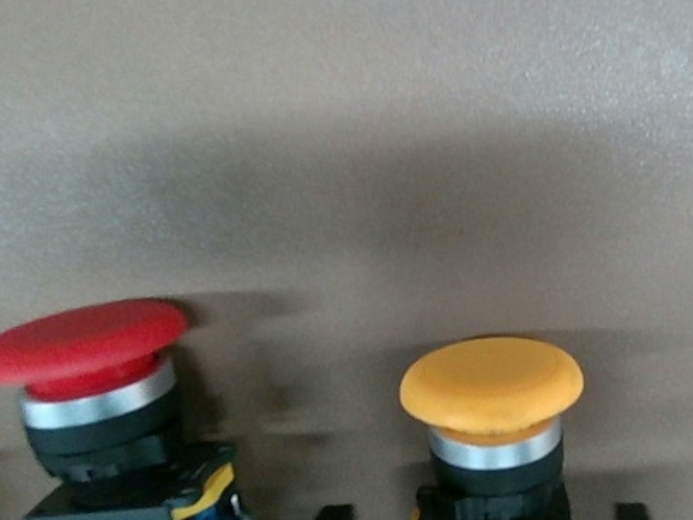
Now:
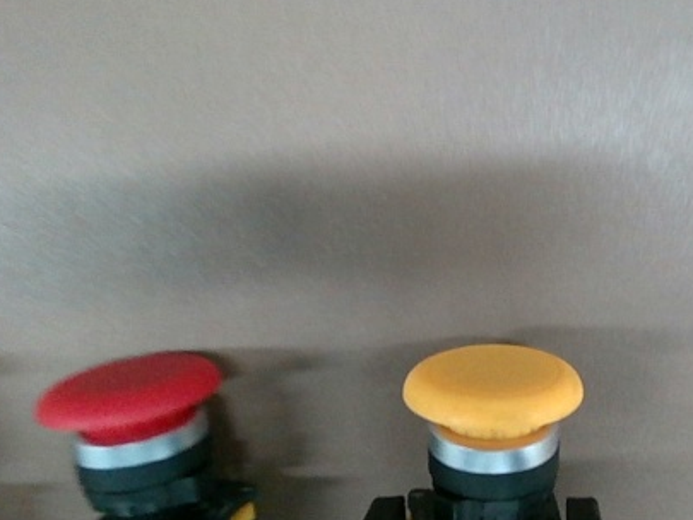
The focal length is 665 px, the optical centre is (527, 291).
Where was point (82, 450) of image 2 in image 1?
[29, 408]
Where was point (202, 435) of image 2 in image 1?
[168, 388]
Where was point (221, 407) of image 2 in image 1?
[190, 357]
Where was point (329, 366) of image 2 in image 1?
[309, 311]
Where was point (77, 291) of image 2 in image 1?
[21, 233]
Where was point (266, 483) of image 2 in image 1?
[245, 441]
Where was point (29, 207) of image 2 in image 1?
out of view
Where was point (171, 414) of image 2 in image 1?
[131, 366]
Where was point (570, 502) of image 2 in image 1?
on the gripper
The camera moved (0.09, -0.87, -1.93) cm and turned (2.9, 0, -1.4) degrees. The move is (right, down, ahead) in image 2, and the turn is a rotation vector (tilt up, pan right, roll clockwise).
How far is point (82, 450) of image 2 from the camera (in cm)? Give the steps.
In image 1: (29, 408)
Lens distortion: too large to triangulate
Estimated depth ≈ 15.1 cm
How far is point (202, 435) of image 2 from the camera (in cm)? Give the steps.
In image 1: (168, 388)
Lens distortion: small
Without the rotation = (168, 388) rotated by (-2.9, 0, 1.4) degrees = (162, 414)
Parallax in x = 162 - 202 = -40 px
Pixels from centre = 162 - 527 = -365 px
Depth = (focal length · move right - pixels from centre · move ahead) / parallax = (665 · 0.09 - (-365) · (-1.93)) / (-40) = (59.85 - 704.45) / (-40) = -644.6 / (-40) = 16.1 cm
